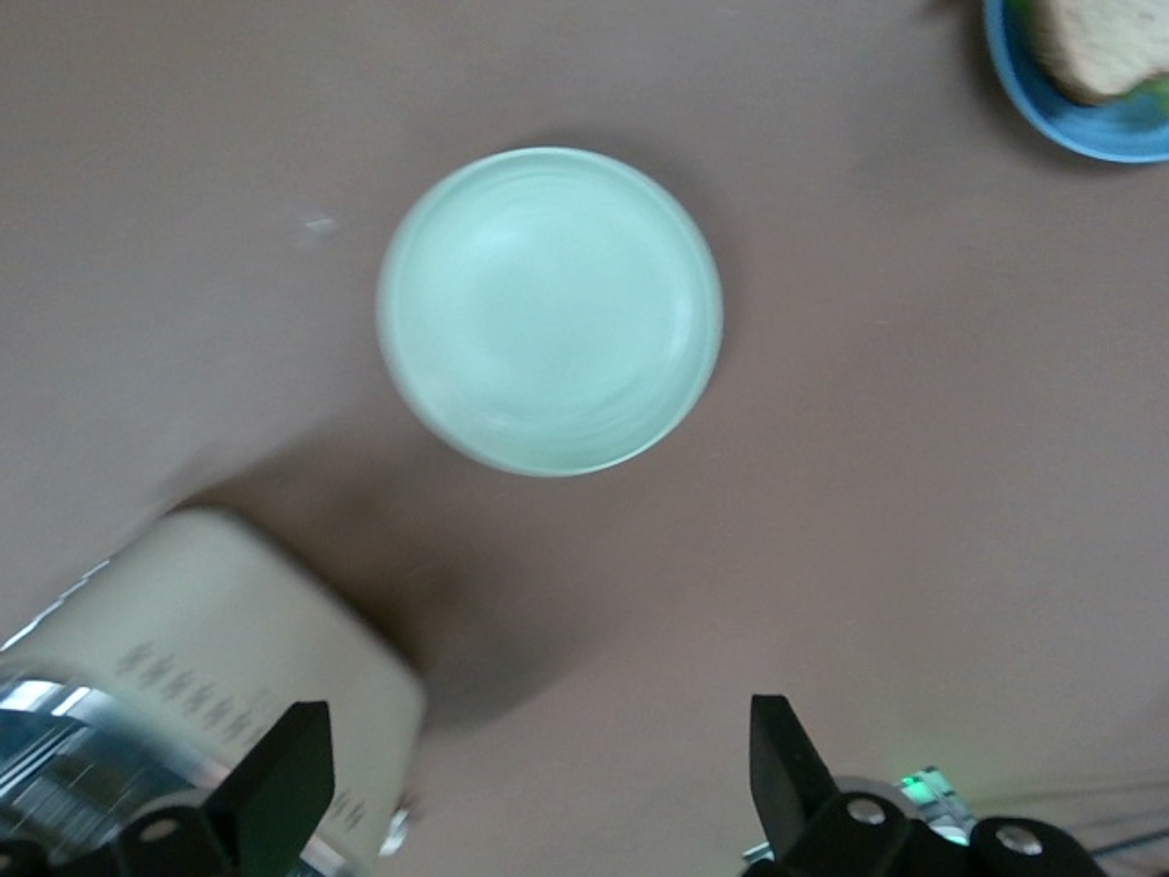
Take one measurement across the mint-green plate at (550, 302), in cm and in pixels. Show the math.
True size ≈ 19.9 cm
Opposite edges: (549, 148), (549, 474)
Size in the image = 474 − 148 = 326 px
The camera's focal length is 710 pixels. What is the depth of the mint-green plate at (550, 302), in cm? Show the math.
Depth = focal length × true size ÷ size in the image = 710 × 19.9 ÷ 326 = 43.3 cm
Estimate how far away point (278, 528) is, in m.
0.514
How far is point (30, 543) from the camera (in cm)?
52.1
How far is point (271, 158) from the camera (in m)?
0.409
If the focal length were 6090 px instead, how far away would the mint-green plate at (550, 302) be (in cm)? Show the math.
Depth = focal length × true size ÷ size in the image = 6090 × 19.9 ÷ 326 = 371.8 cm
